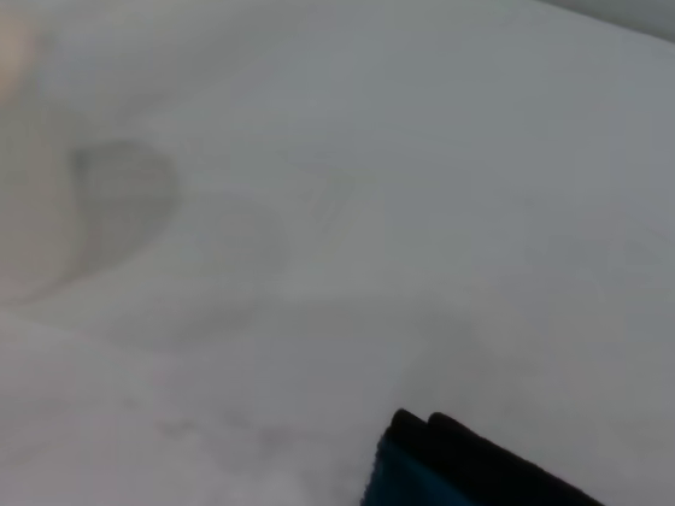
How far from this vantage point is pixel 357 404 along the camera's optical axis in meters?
0.245

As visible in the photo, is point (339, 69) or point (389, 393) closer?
point (389, 393)

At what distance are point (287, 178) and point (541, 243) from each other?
4.19 inches

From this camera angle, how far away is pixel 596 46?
35.1cm

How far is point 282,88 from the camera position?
0.343m

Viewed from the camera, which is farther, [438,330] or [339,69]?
[339,69]

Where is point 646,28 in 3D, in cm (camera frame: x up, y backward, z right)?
(11.3, -36.8, 15.5)

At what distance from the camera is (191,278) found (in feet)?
0.916

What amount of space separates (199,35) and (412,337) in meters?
0.204

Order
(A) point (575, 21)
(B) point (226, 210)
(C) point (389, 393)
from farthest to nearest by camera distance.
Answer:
(A) point (575, 21) > (B) point (226, 210) > (C) point (389, 393)

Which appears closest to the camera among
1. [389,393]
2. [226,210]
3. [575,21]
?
[389,393]

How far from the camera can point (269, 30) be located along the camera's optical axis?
371mm

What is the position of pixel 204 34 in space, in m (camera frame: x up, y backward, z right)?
(0.111, -0.372, -0.068)

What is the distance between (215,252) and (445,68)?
145 millimetres

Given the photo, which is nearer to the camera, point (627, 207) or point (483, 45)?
point (627, 207)

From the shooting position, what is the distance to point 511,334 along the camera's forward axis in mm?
260

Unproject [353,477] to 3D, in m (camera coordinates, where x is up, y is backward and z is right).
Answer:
(-0.071, -0.232, 0.005)

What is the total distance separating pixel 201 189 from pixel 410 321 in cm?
10.7

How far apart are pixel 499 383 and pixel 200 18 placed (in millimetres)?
246

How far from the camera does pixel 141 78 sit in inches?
13.97

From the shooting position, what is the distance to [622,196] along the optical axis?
11.62 inches

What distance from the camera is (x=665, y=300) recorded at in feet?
0.875

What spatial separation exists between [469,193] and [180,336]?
0.128 m
